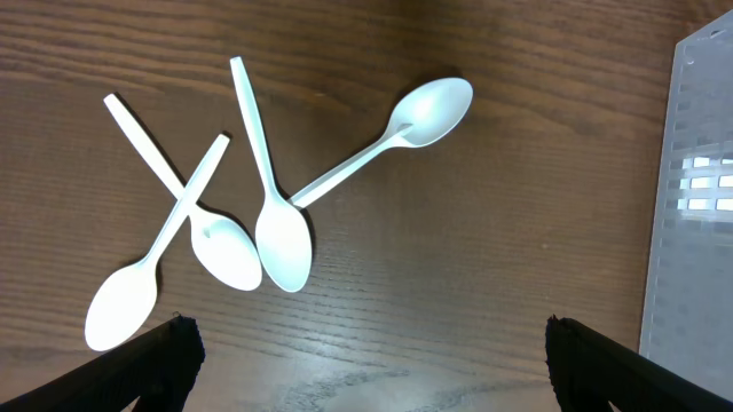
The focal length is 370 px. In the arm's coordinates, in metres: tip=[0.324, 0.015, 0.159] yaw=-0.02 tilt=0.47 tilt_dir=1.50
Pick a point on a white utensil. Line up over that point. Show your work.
White utensil: pixel (123, 301)
Spot straight below the gripper: (361, 256)
Gap right in the image ~ -0.165 m
Gap up in the image ~ -0.032 m
Image right, in the arm's axes = (cos(yaw), sin(yaw)) = (cos(-0.02), sin(-0.02)) = (1.000, -0.020)
Image up, in the arm's axes = (-sin(yaw), cos(yaw)) = (0.020, 1.000)
Move = gap right * image right + gap up * image up = -0.165 * (1.000, -0.020) + (-0.032) * (0.020, 1.000) = (-0.166, -0.029) m
Target = tip + move = (0.324, 0.015) + (-0.166, -0.029) = (0.158, -0.014) m
Length of the move = sqrt((-0.166)**2 + (-0.029)**2) = 0.169 m
Already lined up (within 0.02 m)? 0.169 >= 0.02, so no
